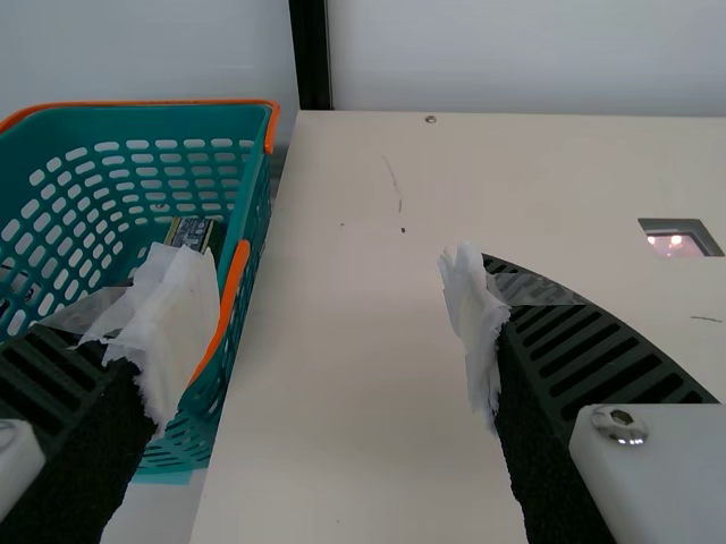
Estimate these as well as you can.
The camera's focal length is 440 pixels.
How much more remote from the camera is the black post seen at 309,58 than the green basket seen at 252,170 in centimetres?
~15.5 cm

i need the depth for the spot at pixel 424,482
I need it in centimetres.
~28.3 cm

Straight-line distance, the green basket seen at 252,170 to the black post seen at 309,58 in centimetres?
~23.3 cm

